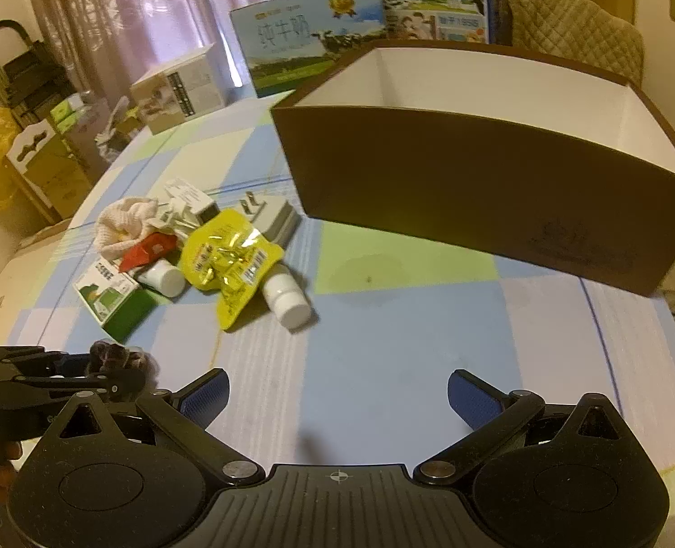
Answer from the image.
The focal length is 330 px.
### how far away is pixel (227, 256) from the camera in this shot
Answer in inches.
Around 10.7 in.

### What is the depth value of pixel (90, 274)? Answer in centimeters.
Its depth is about 30.7 cm.

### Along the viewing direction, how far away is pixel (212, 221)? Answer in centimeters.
Pixel (212, 221) sits about 30.9 cm away.

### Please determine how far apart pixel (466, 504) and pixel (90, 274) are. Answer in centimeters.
Close to 40.0 cm.

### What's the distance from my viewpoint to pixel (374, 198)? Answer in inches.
The depth is 10.8 in.

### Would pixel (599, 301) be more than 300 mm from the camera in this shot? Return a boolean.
False

